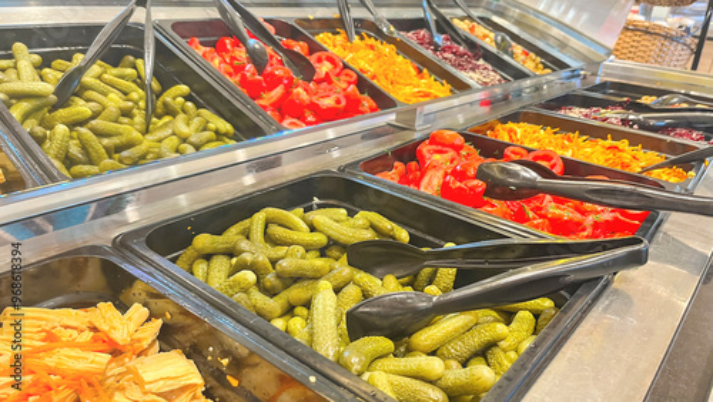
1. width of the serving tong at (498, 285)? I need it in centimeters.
4.2 cm
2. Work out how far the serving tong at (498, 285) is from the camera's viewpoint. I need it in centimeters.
45.6 cm
